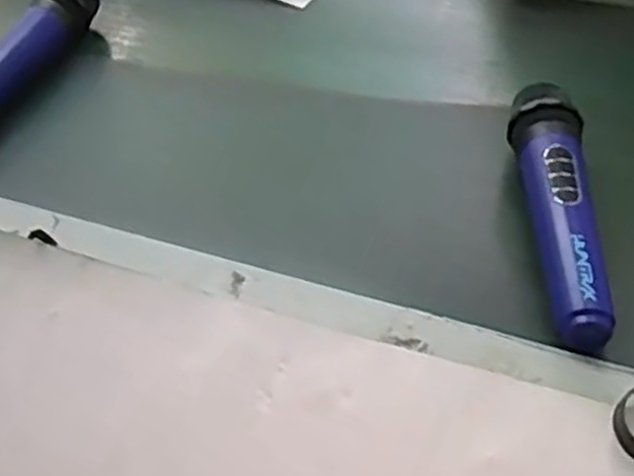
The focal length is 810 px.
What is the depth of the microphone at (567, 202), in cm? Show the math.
Edge pixels: (538, 82), (584, 355)
True size parallel to the image plane ≈ 16.9 cm
Size in pixels = √((584 − 538)² + (355 − 82)²) = 277 px
Distance from the camera = focal length × true size / size in pixels = 810 × 16.9 / 277 = 49.4 cm
